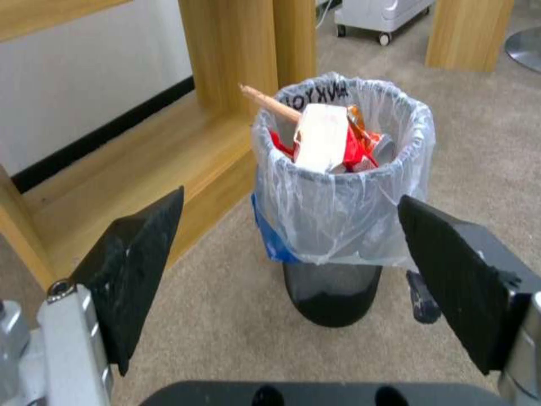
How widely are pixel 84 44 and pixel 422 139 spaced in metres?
1.045

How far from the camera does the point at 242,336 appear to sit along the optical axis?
525mm

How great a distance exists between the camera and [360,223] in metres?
0.369

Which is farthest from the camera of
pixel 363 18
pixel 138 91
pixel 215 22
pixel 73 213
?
pixel 363 18

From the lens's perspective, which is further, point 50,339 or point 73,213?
point 73,213

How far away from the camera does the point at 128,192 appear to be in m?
0.666

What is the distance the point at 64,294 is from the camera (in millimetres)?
71

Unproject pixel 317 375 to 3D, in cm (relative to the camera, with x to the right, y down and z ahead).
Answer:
(8.2, 23.1, 49.6)

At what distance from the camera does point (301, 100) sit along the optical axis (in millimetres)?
500

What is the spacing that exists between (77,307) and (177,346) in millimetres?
499

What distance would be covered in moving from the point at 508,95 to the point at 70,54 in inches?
58.54

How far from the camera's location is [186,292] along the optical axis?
1.935 ft

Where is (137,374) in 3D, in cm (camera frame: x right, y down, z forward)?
(-24.0, 22.8, 49.0)

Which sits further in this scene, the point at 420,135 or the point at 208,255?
the point at 208,255

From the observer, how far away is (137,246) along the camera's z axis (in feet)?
0.296

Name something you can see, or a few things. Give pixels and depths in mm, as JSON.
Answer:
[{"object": "trash bin", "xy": [338, 225], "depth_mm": 369}]

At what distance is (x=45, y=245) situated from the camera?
57.9cm

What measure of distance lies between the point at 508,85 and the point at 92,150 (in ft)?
5.021
